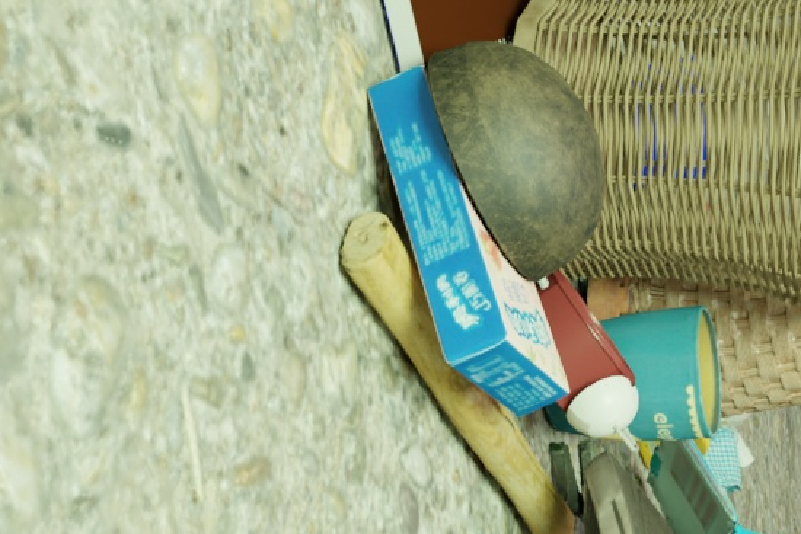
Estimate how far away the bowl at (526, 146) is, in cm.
65.2
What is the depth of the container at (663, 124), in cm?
112.0
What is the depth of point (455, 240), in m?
0.626
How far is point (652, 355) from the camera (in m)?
0.823
